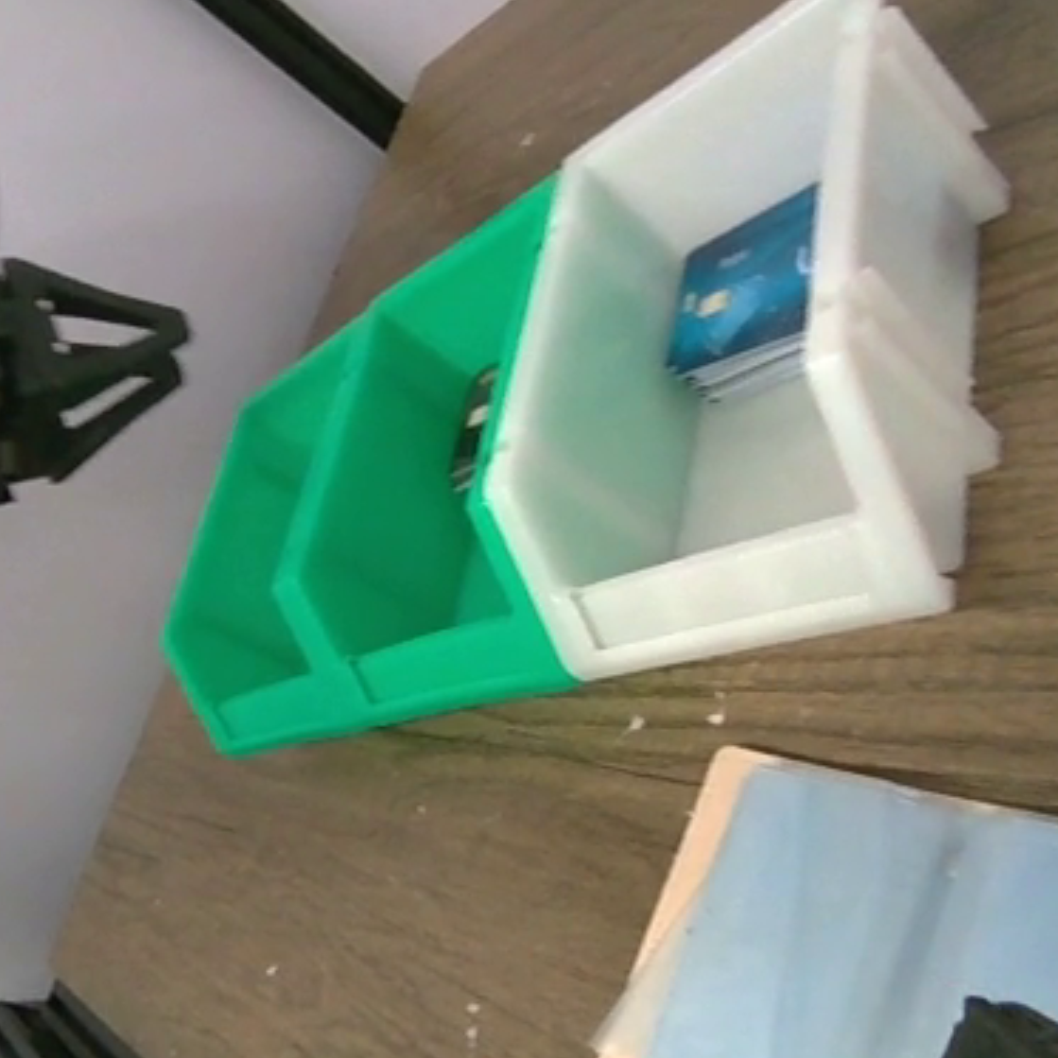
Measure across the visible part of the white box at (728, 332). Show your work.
True span ≈ 13.0 cm
Opposite edges: (525, 326), (970, 341)
Span in the image = √((970 - 525)² + (341 - 326)²) = 445 px
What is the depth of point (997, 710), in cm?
26.7
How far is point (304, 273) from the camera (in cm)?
86.4
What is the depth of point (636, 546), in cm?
36.2
